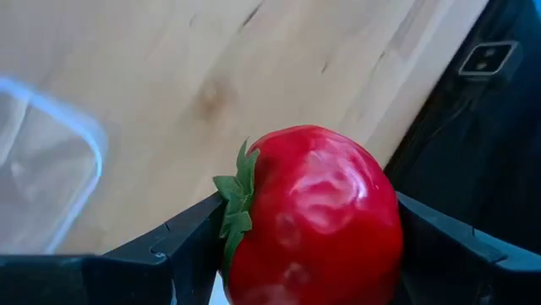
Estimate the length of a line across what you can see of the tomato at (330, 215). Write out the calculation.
Physical span: about 5.3 cm
Opposite edges: (223, 215), (399, 215)
Span in pixels = 399 - 223 = 176 px
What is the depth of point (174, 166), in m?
0.249
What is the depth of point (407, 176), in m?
0.346
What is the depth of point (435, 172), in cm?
33.3
